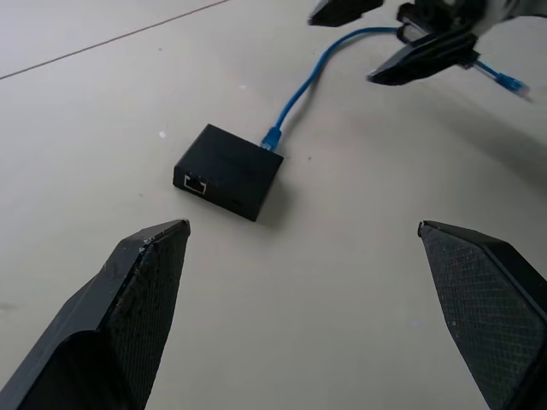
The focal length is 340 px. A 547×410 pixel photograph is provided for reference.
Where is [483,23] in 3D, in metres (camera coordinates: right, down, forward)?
(0.147, -0.128, 0.233)

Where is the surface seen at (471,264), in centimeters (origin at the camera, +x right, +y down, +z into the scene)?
(4.5, 1.3, 7.6)

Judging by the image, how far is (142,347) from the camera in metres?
0.068

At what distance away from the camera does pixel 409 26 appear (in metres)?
0.257

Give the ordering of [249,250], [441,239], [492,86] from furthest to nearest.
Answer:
1. [492,86]
2. [249,250]
3. [441,239]

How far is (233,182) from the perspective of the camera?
0.659 ft

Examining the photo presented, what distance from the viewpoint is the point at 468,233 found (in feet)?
0.274

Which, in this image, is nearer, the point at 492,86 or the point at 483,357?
the point at 483,357

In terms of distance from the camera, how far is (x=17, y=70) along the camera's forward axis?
21.8 centimetres

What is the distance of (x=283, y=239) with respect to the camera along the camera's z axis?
203mm

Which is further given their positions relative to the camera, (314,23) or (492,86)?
(492,86)

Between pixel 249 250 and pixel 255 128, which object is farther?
pixel 255 128

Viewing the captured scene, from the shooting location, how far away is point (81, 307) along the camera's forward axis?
0.061m

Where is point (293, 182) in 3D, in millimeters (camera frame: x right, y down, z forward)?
(14, -16, 230)

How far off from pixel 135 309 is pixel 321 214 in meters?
0.166

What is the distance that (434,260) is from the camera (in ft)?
0.306

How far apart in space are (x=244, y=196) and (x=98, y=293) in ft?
0.451

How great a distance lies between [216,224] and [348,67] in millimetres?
215

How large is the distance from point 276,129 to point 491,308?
19.9cm

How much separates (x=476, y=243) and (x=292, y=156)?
17.5 cm

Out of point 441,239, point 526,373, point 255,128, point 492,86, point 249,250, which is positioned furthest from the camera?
point 492,86

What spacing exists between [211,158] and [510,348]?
0.174 metres

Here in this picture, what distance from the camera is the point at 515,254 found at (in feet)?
0.237
